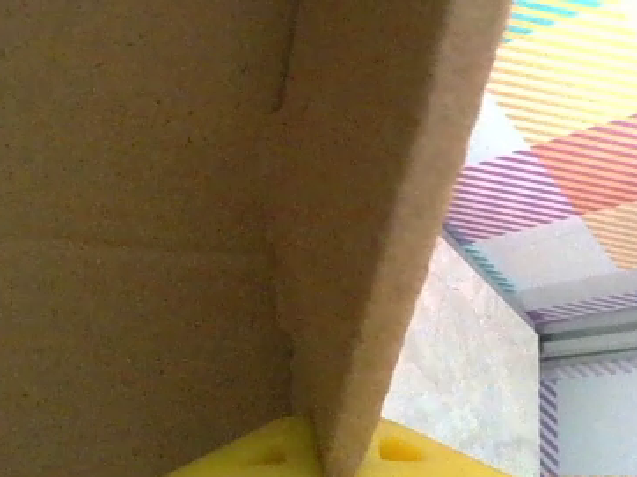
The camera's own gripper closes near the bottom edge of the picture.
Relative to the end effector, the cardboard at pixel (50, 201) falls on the left.
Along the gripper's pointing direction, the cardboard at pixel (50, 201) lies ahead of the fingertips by 1.8 inches.
